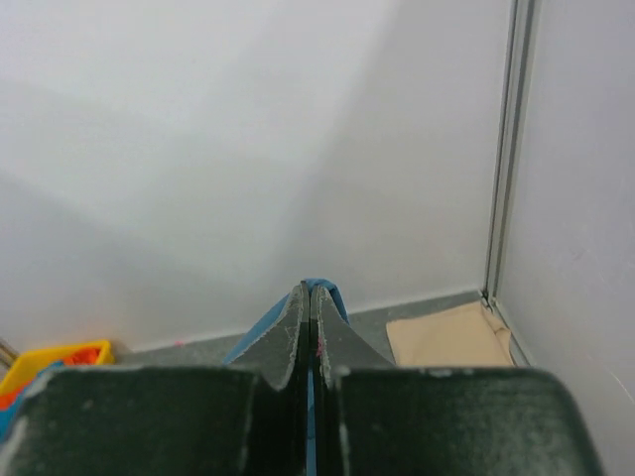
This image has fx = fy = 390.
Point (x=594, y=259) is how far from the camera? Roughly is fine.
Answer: The depth is 53 cm.
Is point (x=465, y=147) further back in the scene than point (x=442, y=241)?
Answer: no
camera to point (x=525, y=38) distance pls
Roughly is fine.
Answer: That's 59 cm.
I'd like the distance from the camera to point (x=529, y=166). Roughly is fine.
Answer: That's 66 cm.
